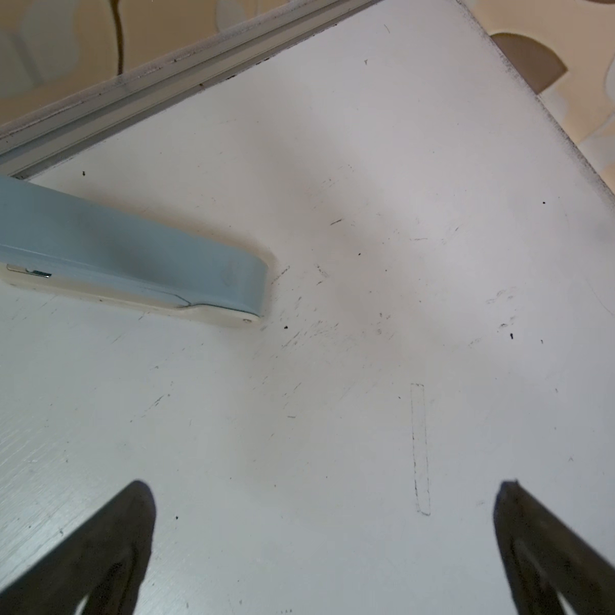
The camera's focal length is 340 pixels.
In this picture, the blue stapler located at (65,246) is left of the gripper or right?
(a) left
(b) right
(a)
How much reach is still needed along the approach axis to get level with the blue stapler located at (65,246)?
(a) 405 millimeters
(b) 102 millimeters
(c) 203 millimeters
(b)
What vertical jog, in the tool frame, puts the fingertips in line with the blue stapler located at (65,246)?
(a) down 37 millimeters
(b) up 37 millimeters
(b)
